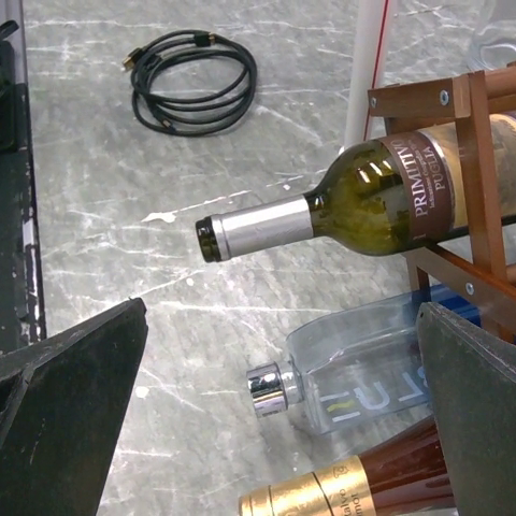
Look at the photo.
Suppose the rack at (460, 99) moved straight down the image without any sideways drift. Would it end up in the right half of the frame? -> yes
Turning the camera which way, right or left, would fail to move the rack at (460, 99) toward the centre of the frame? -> left
